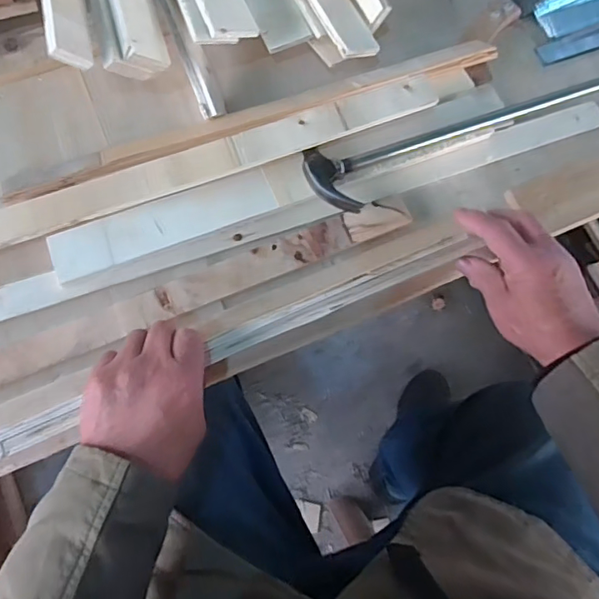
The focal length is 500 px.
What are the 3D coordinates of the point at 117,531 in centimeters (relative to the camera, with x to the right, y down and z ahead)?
(-12.4, 15.2, 34.8)

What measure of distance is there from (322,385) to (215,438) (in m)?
0.539

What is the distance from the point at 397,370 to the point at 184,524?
0.702 metres

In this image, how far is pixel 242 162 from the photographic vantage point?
1.595 ft

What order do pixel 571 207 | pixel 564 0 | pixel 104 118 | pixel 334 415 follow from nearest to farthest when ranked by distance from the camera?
1. pixel 104 118
2. pixel 571 207
3. pixel 564 0
4. pixel 334 415

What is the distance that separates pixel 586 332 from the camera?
44.9cm

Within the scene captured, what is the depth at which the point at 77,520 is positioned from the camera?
34.1 centimetres

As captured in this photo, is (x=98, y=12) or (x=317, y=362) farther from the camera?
(x=317, y=362)

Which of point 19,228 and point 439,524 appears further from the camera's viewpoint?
point 439,524

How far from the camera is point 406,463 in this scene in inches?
37.78

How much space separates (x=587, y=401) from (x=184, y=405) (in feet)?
1.002

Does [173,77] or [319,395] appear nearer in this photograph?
[173,77]

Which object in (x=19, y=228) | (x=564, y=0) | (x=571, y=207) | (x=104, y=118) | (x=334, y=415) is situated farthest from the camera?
(x=334, y=415)

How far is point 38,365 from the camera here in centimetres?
45.5

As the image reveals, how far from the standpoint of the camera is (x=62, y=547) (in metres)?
0.334

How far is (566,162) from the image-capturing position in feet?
1.970

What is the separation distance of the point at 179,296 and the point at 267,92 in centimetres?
27.3

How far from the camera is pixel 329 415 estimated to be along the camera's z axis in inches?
42.45

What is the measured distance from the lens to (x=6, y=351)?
44.2 centimetres

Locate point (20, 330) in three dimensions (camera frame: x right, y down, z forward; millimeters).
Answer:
(-273, 30, 464)

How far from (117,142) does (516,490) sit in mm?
573

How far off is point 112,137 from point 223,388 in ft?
1.029

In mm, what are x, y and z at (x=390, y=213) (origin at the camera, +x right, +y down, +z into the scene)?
(92, -94, 545)
